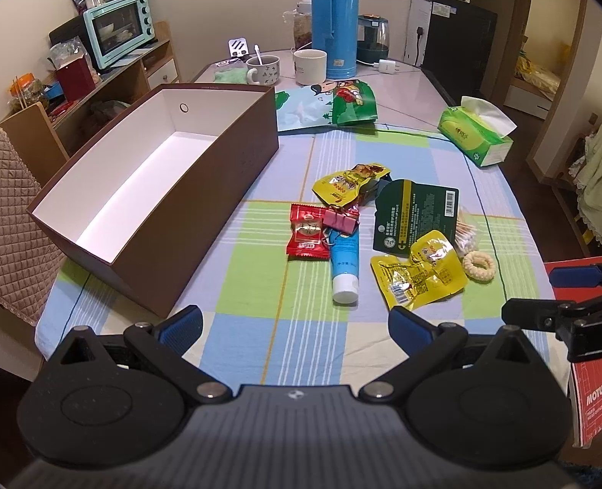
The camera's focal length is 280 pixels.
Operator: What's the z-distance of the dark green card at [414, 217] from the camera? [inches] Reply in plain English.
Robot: I'd estimate 13.0 inches.
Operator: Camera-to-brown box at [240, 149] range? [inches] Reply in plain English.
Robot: About 13.8 inches.
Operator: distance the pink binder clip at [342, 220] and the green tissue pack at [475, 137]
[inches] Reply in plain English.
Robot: Best guess: 13.2 inches.
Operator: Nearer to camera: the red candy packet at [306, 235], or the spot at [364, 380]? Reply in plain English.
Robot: The spot at [364, 380] is in front.
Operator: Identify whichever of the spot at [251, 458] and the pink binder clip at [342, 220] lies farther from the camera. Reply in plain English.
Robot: I'd go with the pink binder clip at [342, 220].
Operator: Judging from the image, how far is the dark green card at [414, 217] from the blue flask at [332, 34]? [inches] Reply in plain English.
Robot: About 22.0 inches.
